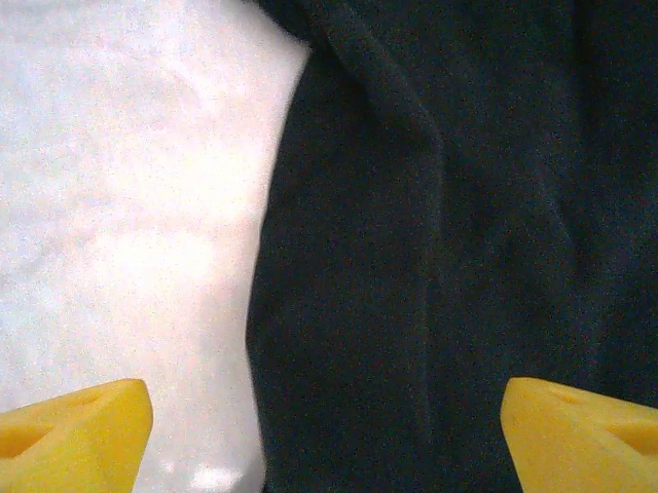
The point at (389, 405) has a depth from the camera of 19 centimetres.
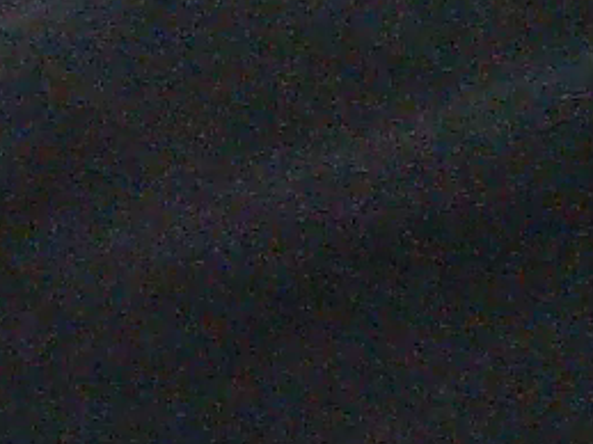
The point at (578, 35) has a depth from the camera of 16 centimetres.
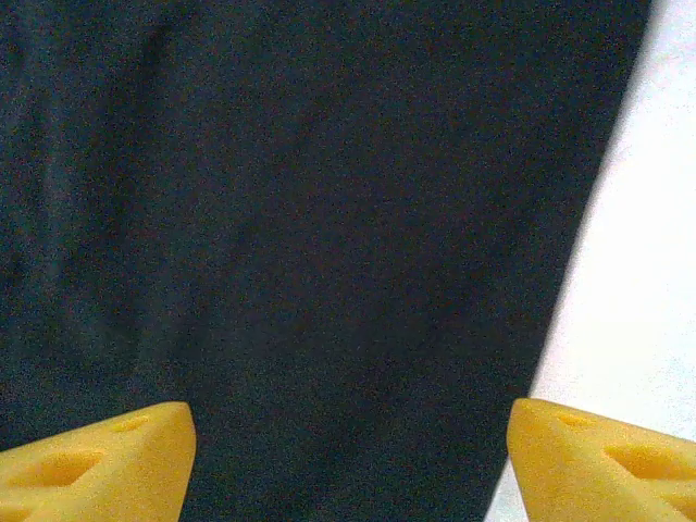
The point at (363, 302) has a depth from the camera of 19 centimetres.
